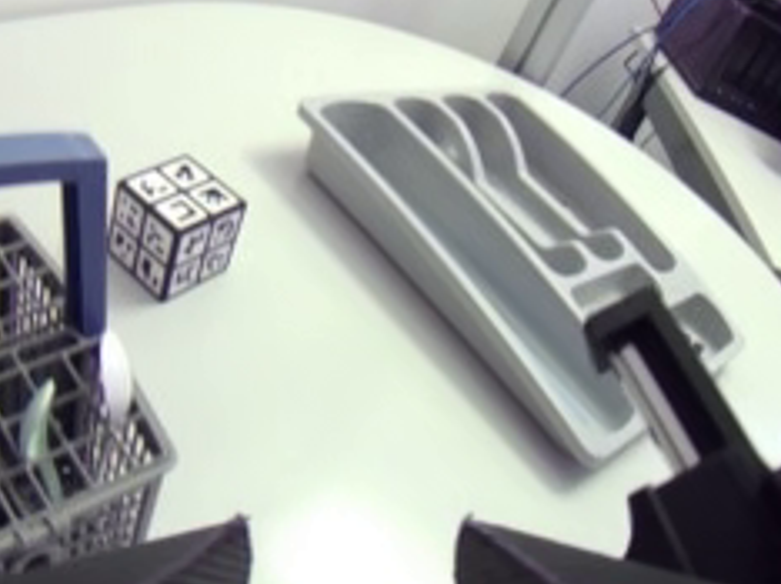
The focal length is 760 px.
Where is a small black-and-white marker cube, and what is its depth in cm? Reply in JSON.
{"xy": [178, 225], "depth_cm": 43.7}
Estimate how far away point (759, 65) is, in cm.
114.7
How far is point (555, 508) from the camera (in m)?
0.468
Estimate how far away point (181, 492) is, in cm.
38.9
